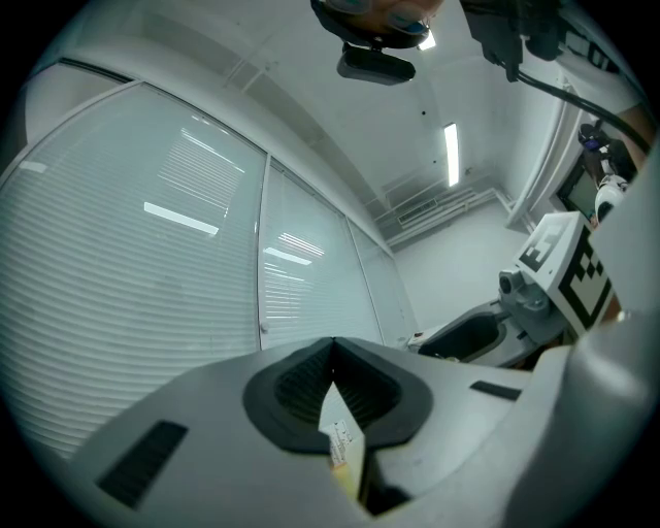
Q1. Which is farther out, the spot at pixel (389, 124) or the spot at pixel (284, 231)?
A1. spot at pixel (389, 124)

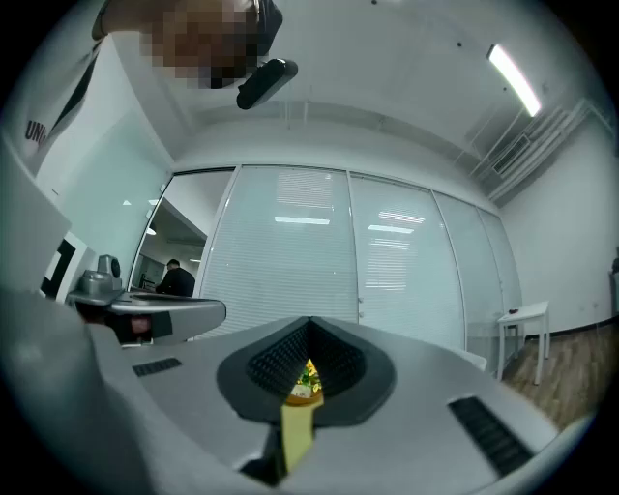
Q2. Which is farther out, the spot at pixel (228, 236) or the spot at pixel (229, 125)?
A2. spot at pixel (229, 125)

